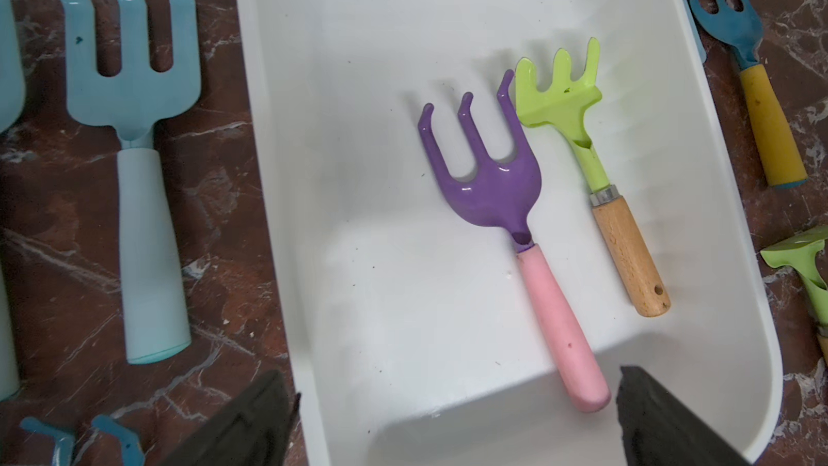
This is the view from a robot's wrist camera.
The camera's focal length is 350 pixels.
How broad is the pink handle at (569, 347)? No need to be exact. Answer: about 23 millimetres
Can you tell how far the wooden handle at (617, 224) is from the camera? No need to be exact. Answer: about 240 millimetres
